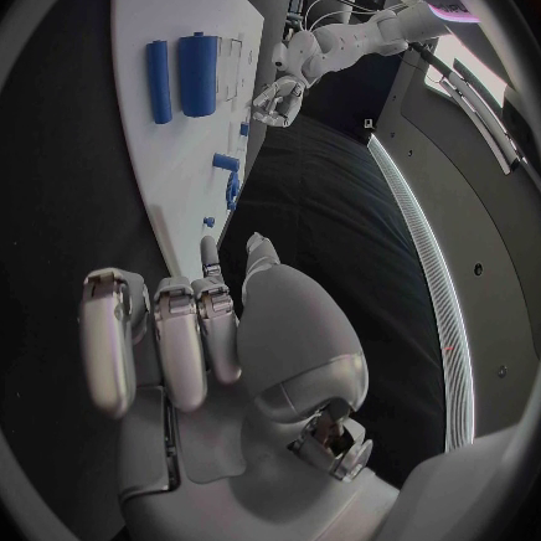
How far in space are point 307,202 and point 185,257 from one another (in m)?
1.21

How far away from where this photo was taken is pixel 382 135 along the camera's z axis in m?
2.18

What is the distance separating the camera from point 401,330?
978 mm

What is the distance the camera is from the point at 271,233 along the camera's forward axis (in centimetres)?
102.5

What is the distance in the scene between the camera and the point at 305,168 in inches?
58.71

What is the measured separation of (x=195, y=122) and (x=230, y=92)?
0.234 feet

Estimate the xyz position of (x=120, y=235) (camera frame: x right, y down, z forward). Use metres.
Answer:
(-0.114, -0.021, 0.094)

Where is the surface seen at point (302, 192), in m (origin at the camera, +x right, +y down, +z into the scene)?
(0.264, -0.503, 1.297)

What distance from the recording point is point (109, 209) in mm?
77

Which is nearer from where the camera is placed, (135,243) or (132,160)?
(132,160)

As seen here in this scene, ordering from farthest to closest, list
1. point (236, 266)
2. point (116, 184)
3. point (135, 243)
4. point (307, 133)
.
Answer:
point (307, 133) → point (236, 266) → point (135, 243) → point (116, 184)

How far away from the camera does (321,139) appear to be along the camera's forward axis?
197.0cm

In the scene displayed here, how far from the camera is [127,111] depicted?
0.06 meters

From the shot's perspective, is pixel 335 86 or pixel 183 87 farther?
pixel 335 86

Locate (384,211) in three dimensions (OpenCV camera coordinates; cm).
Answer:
(124.8, -49.4, 155.3)

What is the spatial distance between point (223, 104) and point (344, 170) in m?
1.91

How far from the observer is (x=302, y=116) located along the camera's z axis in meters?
2.29

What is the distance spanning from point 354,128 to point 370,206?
1.88 m

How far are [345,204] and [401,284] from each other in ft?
2.43

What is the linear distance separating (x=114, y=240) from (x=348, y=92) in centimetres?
350.3

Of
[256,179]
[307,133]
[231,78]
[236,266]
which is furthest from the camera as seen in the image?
[307,133]

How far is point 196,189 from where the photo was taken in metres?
0.18

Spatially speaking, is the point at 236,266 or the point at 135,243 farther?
the point at 236,266
